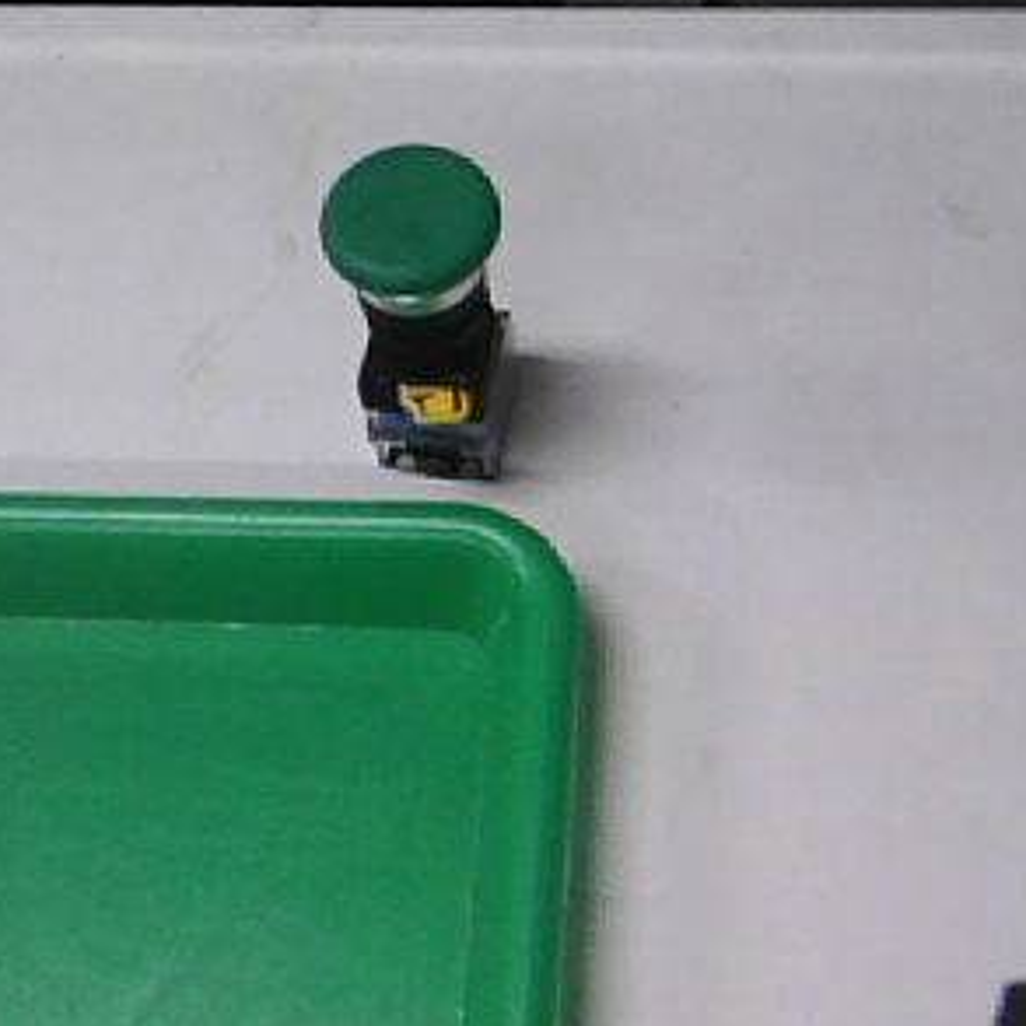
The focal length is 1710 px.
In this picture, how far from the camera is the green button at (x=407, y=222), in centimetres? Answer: 35.6
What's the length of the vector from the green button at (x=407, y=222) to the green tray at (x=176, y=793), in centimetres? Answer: 13.6
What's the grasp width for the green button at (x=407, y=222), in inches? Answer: 1.4
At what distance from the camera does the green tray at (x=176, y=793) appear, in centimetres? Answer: 38.8
